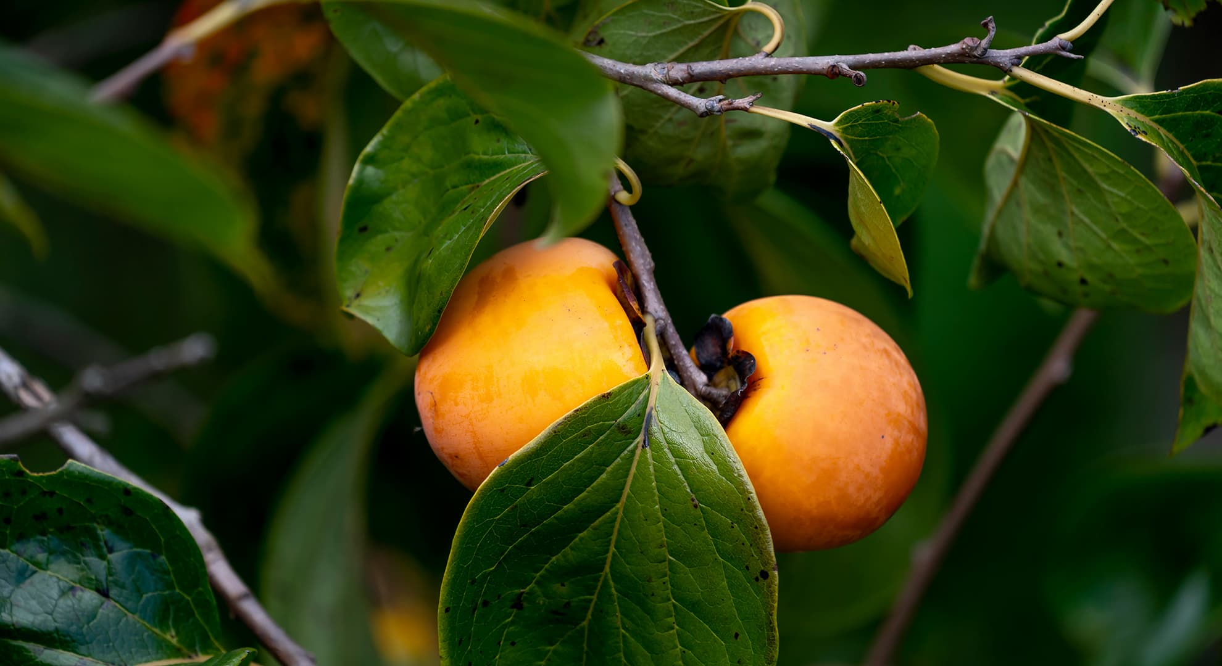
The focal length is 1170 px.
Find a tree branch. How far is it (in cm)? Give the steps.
Position in the image: (815, 67)
Edges: (606, 74), (1072, 45)
Size in pixels = sqrt((1072 - 606)**2 + (74 - 45)**2) = 467 px
Real size ~ 8.2 cm
Distance = focal length * real size / size in pixels = 1170 * 8.2 / 467 = 20.5 cm
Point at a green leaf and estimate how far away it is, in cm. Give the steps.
Position in the image: (616, 545)
Edges: (442, 592), (758, 504)
Size in pixels = sqrt((758 - 442)**2 + (592 - 504)**2) = 328 px
Real size ~ 5.8 cm
Distance = focal length * real size / size in pixels = 1170 * 5.8 / 328 = 20.7 cm
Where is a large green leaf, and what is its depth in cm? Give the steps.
Position in the image: (424, 210)
Edges: (373, 325), (473, 103)
Size in pixels = sqrt((473 - 373)**2 + (325 - 103)**2) = 243 px
Real size ~ 4.4 cm
Distance = focal length * real size / size in pixels = 1170 * 4.4 / 243 = 21.2 cm
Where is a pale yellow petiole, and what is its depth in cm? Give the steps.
Position in the image: (793, 118)
Edges: (748, 109), (835, 129)
Size in pixels = sqrt((835 - 748)**2 + (129 - 109)**2) = 89 px
Real size ~ 1.6 cm
Distance = focal length * real size / size in pixels = 1170 * 1.6 / 89 = 21.0 cm
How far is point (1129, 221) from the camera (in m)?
0.237
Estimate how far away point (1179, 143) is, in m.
0.217
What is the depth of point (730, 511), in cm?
20.2
